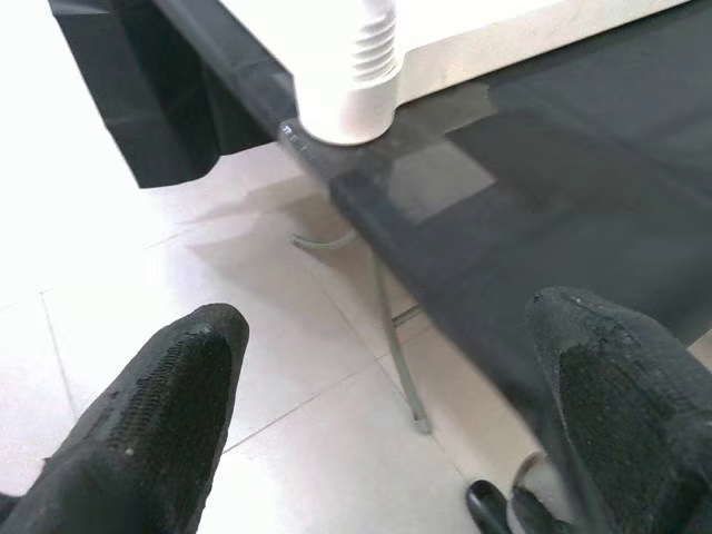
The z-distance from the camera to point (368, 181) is 10.6 in.
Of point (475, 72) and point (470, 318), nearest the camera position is point (470, 318).
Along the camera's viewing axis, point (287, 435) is 30.6 in out.
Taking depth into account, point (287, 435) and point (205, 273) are 14.9 in apart.
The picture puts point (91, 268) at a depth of 37.2 in.
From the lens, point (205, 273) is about 37.0 in away.
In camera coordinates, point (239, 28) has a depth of 14.4 in.
